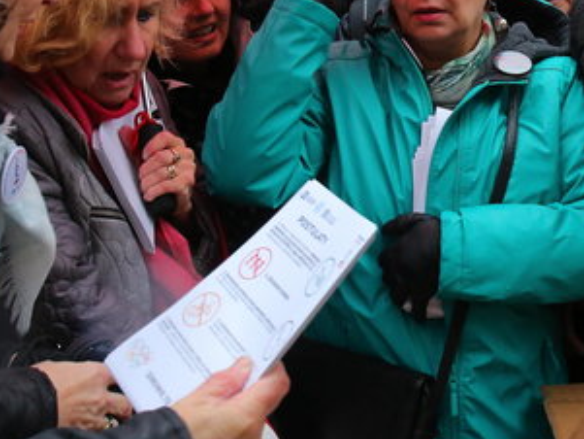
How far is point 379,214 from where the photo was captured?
114 inches

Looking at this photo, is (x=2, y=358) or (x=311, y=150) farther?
(x=311, y=150)

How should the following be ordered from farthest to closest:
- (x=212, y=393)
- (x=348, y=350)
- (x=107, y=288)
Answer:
(x=348, y=350) → (x=107, y=288) → (x=212, y=393)

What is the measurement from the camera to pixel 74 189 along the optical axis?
8.07 ft

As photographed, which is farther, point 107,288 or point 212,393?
point 107,288

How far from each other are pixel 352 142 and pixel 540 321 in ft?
2.05

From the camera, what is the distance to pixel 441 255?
2.68m

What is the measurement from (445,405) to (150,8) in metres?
1.11

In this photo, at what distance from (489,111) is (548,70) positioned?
0.18 m

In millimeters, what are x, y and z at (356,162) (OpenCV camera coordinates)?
(154, -137, 2933)

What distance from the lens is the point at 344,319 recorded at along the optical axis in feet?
9.52

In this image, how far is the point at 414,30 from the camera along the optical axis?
9.73 ft

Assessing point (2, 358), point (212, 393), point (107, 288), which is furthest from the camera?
point (107, 288)

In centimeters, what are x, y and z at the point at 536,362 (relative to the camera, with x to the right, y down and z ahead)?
(58, 34, 288)

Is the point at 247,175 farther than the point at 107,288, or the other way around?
the point at 247,175

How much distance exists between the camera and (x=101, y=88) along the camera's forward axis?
8.73ft

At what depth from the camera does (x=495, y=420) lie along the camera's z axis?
2.83m

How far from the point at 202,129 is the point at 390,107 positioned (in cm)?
72

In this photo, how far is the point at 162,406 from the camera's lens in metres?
1.74

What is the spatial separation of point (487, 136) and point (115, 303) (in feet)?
3.15

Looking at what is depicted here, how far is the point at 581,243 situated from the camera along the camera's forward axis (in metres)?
2.70

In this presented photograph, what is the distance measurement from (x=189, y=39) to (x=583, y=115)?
3.89ft

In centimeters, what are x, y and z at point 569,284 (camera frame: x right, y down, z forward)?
(62, 15, 271)
